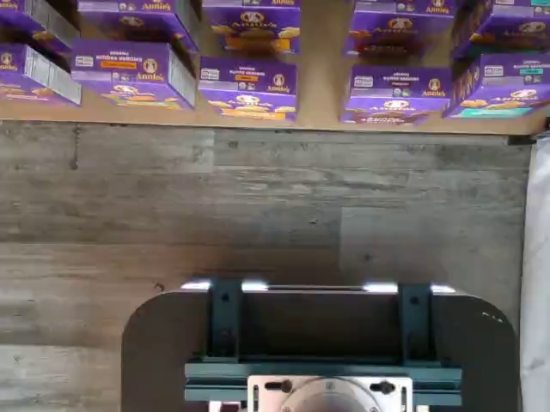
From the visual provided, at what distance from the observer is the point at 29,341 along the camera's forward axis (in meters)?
1.02

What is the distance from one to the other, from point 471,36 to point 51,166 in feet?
2.60

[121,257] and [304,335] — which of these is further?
[121,257]

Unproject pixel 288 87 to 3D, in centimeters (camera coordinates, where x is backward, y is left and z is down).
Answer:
(-72.6, -0.8, -18.0)

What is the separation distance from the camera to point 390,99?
731 mm

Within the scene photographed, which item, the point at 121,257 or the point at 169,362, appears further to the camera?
the point at 121,257

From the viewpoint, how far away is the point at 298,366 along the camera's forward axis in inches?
23.64

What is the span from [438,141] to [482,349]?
460 millimetres

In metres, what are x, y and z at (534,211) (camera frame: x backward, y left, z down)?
(-0.949, -0.458, -0.007)

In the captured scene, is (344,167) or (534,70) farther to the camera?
(344,167)

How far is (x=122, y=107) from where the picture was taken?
0.94 metres

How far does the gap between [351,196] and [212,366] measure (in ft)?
1.62

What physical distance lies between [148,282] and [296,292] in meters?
0.44

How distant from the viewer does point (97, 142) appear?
1012 millimetres

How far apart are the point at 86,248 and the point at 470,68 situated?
0.76 m

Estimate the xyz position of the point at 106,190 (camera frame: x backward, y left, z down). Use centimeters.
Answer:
(-101.4, 34.2, -4.7)

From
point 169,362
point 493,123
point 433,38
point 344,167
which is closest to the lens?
point 169,362

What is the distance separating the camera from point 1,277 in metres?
1.02

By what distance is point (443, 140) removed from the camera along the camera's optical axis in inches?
39.06

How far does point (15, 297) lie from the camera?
1.02 m

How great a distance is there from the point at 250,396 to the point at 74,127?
67.3 cm

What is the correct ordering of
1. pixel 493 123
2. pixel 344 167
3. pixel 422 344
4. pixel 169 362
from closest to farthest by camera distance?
pixel 422 344, pixel 169 362, pixel 493 123, pixel 344 167

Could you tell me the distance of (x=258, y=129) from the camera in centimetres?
99.1
